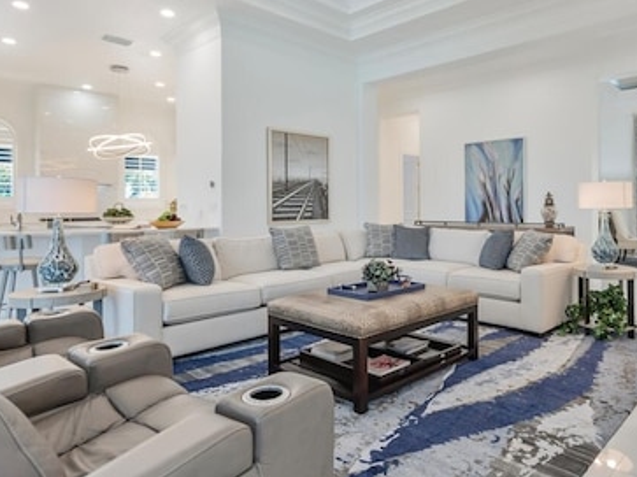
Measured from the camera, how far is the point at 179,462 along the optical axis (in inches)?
42.1

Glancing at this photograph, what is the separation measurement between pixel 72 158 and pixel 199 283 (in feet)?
20.1

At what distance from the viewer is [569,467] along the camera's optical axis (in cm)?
192

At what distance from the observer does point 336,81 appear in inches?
258

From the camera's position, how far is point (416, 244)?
16.7ft

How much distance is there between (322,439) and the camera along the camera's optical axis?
4.44 ft

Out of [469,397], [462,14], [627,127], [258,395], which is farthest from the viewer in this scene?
[627,127]

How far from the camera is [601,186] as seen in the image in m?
3.69

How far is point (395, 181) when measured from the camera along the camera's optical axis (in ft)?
30.3

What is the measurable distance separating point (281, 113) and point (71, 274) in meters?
3.31

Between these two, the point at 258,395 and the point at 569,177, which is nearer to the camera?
the point at 258,395

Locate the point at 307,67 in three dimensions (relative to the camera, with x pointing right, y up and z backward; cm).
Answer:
(-10, 224, -618)

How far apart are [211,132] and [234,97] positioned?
19.2 inches

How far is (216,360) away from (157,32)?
430 centimetres

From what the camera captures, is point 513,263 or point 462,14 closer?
point 513,263

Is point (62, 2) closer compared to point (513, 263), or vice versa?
point (513, 263)

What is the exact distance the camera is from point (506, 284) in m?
3.89

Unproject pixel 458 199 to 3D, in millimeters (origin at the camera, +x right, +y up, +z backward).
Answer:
(2308, 649, -7477)

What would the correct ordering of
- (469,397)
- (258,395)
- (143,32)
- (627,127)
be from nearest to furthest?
(258,395)
(469,397)
(143,32)
(627,127)

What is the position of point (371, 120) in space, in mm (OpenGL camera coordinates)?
(804, 1756, -6894)

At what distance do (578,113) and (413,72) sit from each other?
2.32 metres

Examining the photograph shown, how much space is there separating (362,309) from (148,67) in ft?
20.4

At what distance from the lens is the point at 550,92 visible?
622 centimetres
